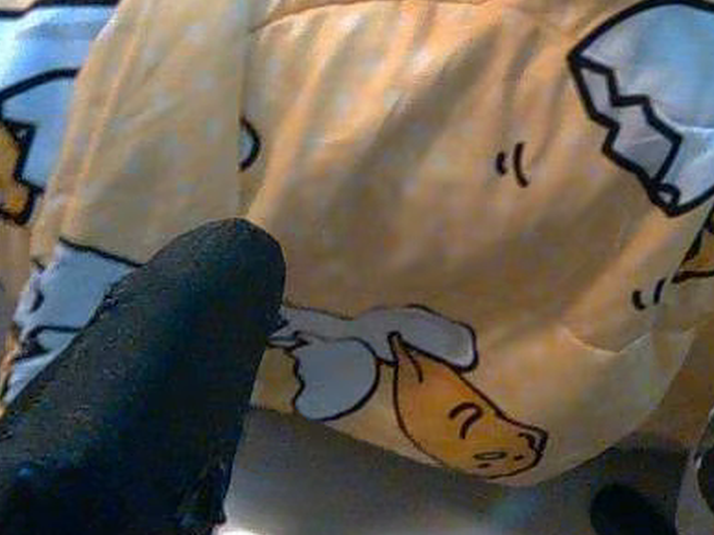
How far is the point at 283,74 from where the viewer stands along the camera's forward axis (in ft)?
1.355

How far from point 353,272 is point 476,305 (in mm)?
89

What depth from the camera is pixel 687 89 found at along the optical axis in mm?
366

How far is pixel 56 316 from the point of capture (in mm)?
481

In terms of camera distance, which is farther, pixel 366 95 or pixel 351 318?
pixel 351 318

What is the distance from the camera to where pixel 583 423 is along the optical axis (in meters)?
0.547

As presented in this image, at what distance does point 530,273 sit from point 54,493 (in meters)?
0.413

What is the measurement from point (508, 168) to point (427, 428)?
0.945 feet

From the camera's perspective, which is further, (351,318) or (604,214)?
(351,318)

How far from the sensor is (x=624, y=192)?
39.7 centimetres

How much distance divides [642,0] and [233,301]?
1.143ft

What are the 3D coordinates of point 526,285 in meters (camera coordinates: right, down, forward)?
(0.106, 0.011, 0.467)

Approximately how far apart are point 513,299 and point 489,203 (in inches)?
3.73

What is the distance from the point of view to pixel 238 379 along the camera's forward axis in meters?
0.089

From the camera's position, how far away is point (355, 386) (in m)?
0.649

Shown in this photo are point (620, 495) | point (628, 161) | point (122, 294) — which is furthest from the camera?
point (620, 495)

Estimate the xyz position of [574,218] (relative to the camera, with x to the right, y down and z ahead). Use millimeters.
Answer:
(121, -27, 411)

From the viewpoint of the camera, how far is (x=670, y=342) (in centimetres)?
47.9

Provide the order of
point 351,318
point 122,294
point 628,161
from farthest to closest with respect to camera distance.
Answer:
1. point 351,318
2. point 628,161
3. point 122,294

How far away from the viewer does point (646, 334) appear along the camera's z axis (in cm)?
46.6

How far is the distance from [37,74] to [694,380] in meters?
0.483

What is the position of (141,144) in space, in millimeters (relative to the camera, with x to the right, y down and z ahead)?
(-115, -66, 419)
